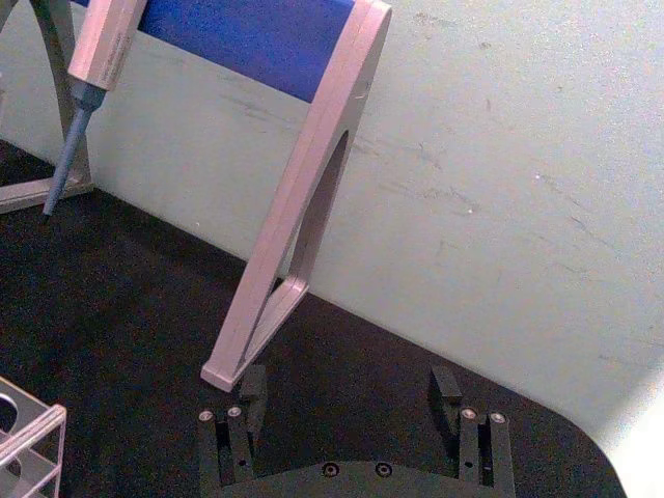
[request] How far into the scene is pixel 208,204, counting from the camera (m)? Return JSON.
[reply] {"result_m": 0.457}
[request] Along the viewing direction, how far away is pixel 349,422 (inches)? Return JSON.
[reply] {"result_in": 12.3}
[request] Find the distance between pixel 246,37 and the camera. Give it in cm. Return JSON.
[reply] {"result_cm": 26.5}
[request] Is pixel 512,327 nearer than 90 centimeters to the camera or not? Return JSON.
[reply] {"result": true}
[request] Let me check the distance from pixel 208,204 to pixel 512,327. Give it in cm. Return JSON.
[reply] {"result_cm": 34.7}
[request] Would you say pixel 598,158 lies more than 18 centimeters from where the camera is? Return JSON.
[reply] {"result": true}
